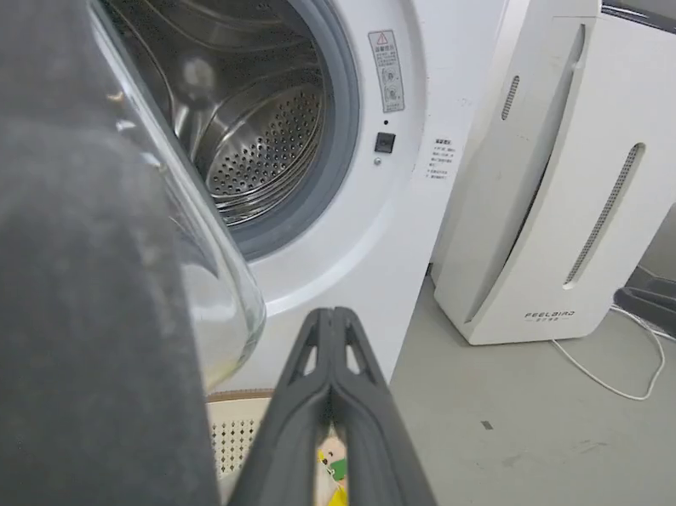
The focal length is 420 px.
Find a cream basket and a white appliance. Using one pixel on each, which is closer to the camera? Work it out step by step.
Cream basket: at (236, 406), depth ≈ 56.2 cm
White appliance: at (626, 65), depth ≈ 65.5 cm
Compare the depths: 56.2 < 65.5
Answer: cream basket
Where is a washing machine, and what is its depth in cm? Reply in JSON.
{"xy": [323, 213], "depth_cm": 50.6}
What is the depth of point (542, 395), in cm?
87.2
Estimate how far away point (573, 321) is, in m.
0.956
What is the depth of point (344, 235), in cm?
52.6
